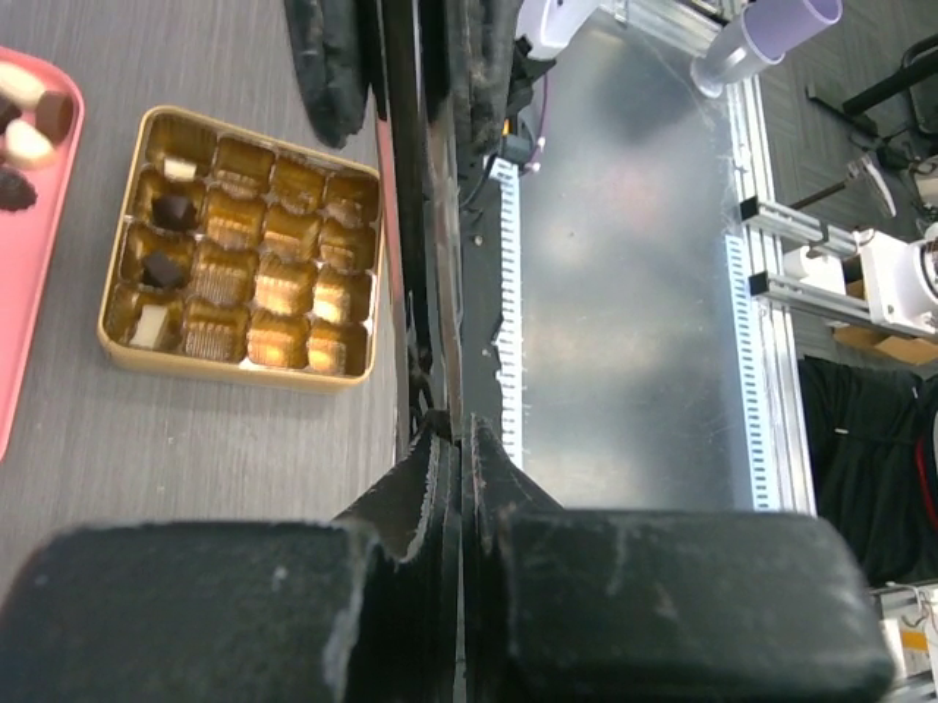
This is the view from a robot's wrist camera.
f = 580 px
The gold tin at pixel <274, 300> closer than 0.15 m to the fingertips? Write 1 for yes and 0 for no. 0
